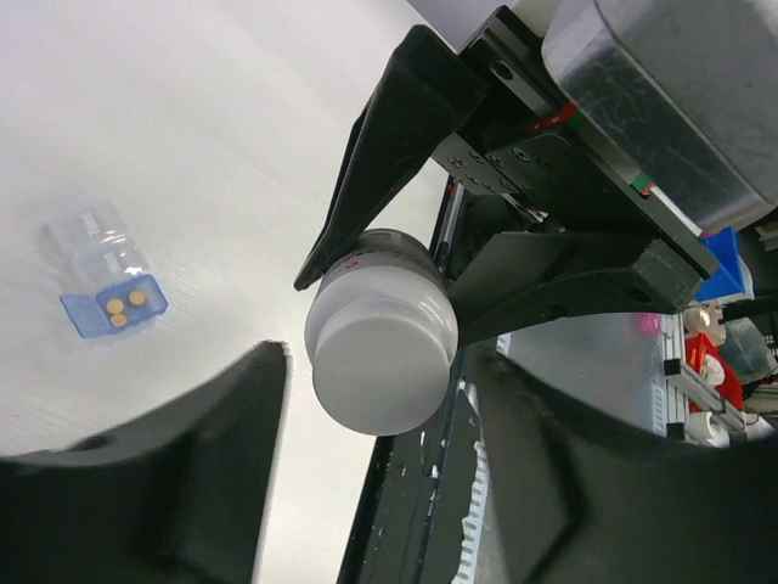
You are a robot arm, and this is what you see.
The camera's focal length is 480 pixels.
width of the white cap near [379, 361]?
about 3.8 centimeters

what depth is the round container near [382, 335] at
about 12.9 centimeters

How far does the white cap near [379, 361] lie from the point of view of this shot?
about 13.1 centimeters

